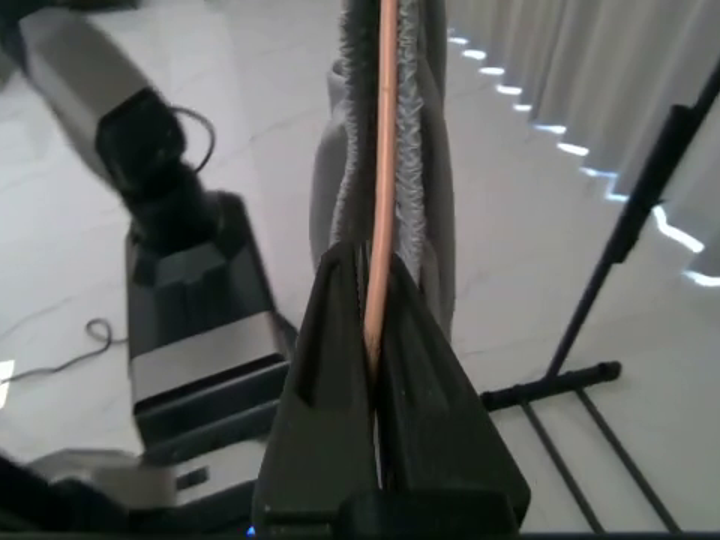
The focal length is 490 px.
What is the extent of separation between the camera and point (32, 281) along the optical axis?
1.50 metres

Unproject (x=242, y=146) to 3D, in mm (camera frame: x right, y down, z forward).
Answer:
(-494, -518, 1995)

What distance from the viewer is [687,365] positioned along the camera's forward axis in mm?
1305

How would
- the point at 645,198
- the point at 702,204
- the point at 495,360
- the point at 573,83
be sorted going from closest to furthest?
the point at 645,198 → the point at 495,360 → the point at 702,204 → the point at 573,83

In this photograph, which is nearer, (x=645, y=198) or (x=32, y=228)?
(x=645, y=198)

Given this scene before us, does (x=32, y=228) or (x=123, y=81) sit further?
(x=32, y=228)

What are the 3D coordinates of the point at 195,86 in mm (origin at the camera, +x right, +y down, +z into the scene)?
(-839, -940, 2407)

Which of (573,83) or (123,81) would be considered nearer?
(123,81)

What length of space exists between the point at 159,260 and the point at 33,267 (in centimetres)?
134.1

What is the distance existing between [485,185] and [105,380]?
1.42 m

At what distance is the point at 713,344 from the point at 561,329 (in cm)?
38.0

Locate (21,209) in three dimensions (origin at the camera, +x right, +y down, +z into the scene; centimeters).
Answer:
(-130.8, -23.6, 175.7)

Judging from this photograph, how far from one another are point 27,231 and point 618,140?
6.963 feet

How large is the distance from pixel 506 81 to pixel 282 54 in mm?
1181

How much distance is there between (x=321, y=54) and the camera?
2.59m

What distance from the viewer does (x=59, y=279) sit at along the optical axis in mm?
1496

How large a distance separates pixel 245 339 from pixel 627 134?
1680 millimetres

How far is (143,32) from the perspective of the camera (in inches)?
117.83

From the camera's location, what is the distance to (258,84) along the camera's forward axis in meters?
2.39

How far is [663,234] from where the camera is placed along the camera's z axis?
64.58 inches

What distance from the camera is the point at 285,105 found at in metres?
2.22

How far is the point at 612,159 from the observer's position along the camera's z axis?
5.848 ft

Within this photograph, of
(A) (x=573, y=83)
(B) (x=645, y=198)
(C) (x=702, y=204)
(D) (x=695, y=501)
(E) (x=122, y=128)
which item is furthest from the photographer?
(A) (x=573, y=83)
